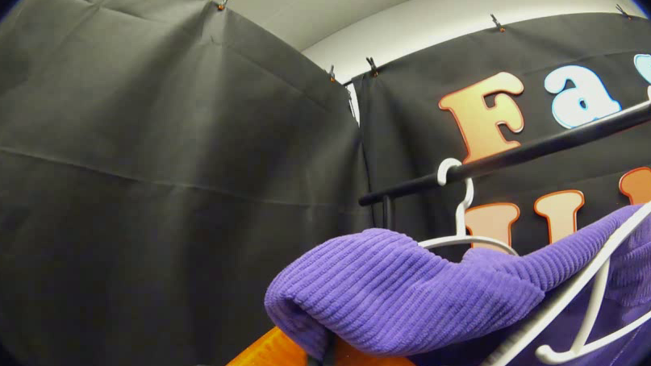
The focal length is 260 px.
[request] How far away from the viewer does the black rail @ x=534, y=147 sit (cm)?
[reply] 17.0 cm
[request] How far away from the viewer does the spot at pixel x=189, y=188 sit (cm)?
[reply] 40.4 cm
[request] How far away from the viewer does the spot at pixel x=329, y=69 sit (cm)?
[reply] 100.1 cm
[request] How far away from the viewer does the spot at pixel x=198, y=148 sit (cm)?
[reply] 43.3 cm
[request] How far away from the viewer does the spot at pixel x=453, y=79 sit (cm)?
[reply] 69.6 cm
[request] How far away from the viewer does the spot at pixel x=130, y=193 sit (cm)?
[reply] 31.6 cm
